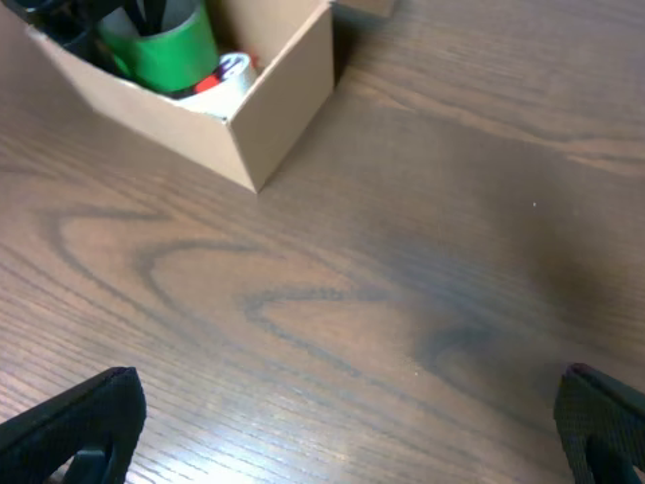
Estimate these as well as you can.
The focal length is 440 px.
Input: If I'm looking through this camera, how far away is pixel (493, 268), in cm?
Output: 34.4 cm.
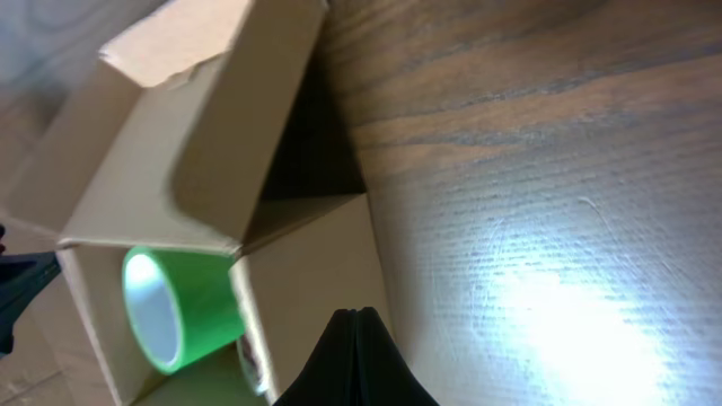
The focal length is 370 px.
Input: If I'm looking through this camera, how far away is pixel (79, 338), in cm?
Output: 64.1 cm.
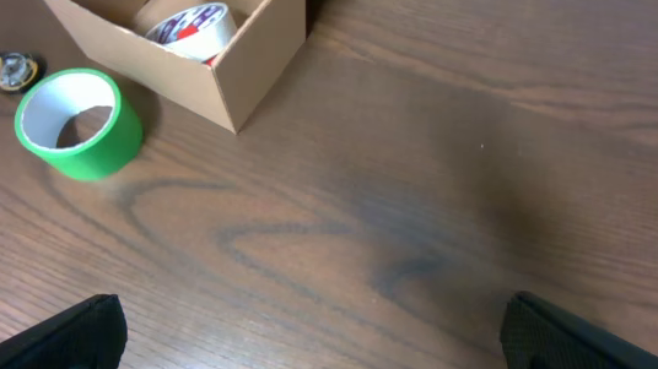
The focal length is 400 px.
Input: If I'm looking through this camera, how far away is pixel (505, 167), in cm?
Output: 37.3 cm.
